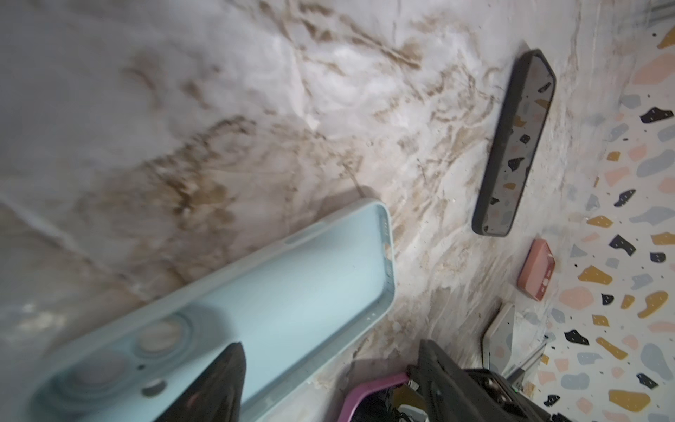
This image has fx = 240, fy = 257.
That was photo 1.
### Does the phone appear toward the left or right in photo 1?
right

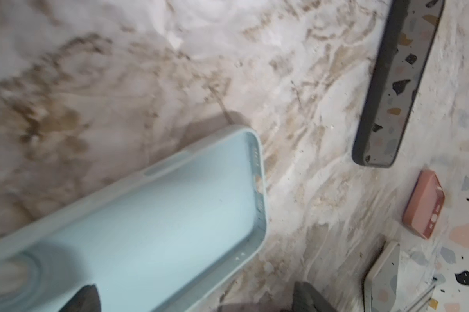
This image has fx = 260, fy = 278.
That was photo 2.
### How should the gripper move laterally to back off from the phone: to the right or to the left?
left

